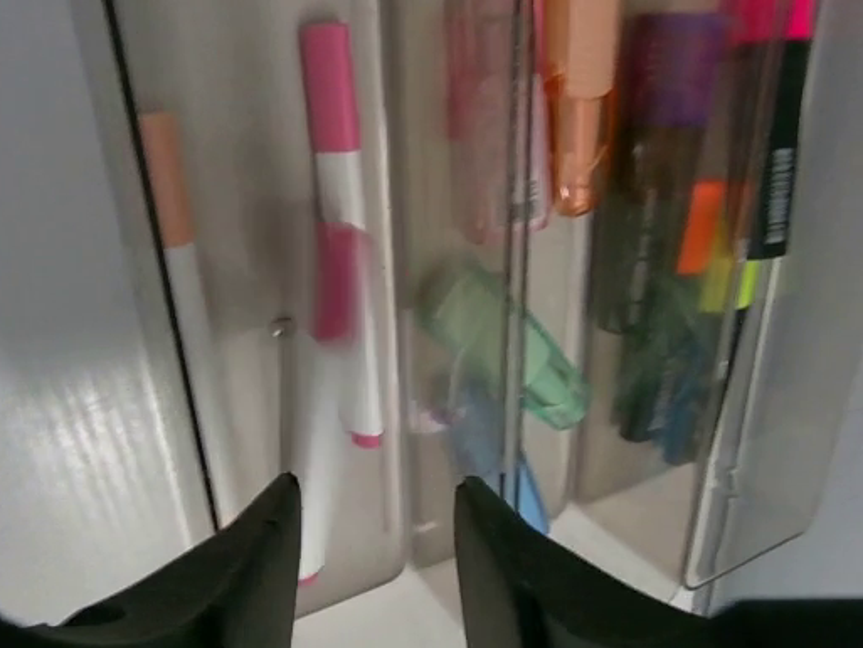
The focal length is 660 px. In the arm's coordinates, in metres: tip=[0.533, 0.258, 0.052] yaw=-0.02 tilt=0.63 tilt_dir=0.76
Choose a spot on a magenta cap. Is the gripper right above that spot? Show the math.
Magenta cap: at (323, 42)
Spot straight below the gripper: (278, 383)
Error right in the picture ≈ 0.015 m
Error up in the picture ≈ 0.092 m
Picture right, in the arm's axes = (cos(yaw), sin(yaw)) = (cos(-0.02), sin(-0.02)) = (1.000, -0.020)
Picture up, in the arm's axes = (-sin(yaw), cos(yaw)) = (0.020, 1.000)
Move = error right × picture right + error up × picture up = 0.015 × (1.000, -0.020) + 0.092 × (0.020, 1.000) = (0.017, 0.092) m
New position = tip + move = (0.533, 0.258) + (0.017, 0.092) = (0.550, 0.350) m
Distance to move = √(0.017² + 0.092²) = 0.094 m
Lined up (within 0.02 m)? 0.094 ≥ 0.02, so no
